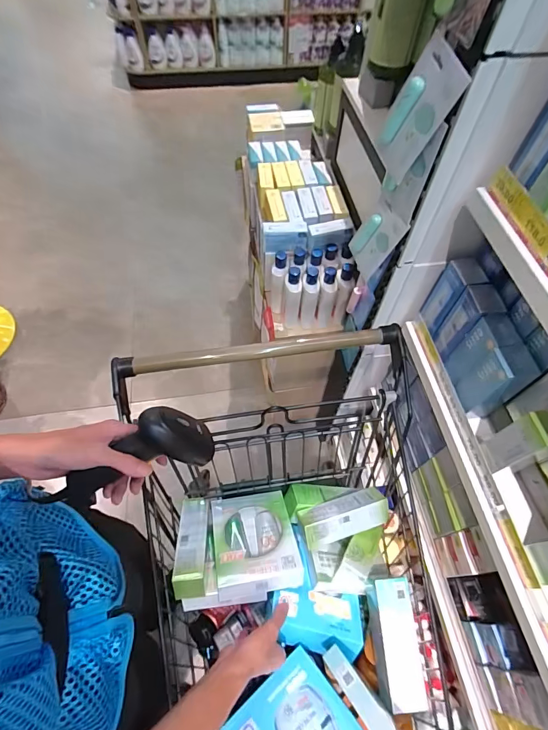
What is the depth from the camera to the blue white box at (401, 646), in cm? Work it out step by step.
Edges: (387, 578), (408, 714)
Actual size across the line of sight ~ 21.0 cm
Apparent size = sqrt((408 - 387)**2 + (714 - 578)**2) = 138 px
Focal length ~ 380 px
Distance = focal length * actual size / apparent size = 380 * 21.0 / 138 = 57.8 cm
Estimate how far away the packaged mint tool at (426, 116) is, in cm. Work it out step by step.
Edges: (459, 60), (384, 180)
Actual size across the line of sight ~ 17.6 cm
Apparent size = sqrt((459 - 384)**2 + (180 - 60)**2) = 142 px
Distance = focal length * actual size / apparent size = 380 * 17.6 / 142 = 47.1 cm
